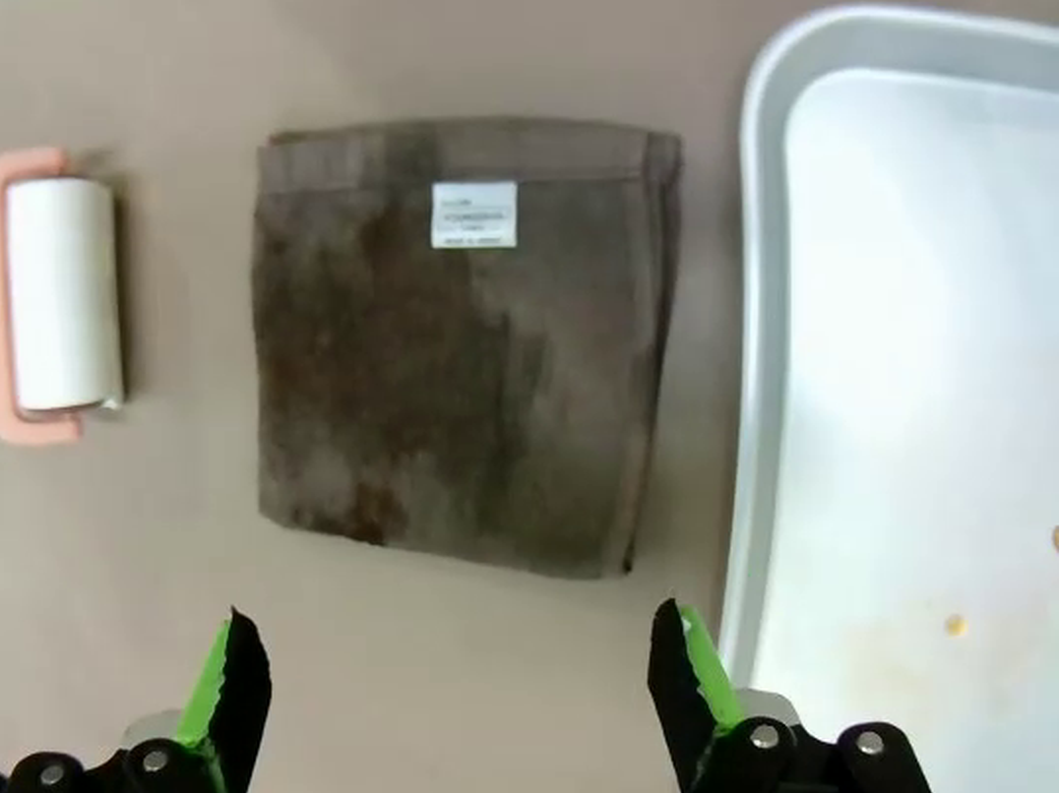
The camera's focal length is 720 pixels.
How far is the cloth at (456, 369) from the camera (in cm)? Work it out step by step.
Actual size ≈ 16.5 cm
Edges: (444, 556), (473, 118)
Size in pixels = √((473 − 444)² + (556 − 118)²) = 439 px
Distance from the camera = focal length × actual size / size in pixels = 720 × 16.5 / 439 = 27.1 cm
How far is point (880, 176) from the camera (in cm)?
20.3
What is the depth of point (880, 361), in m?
0.214
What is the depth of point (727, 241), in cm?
23.0
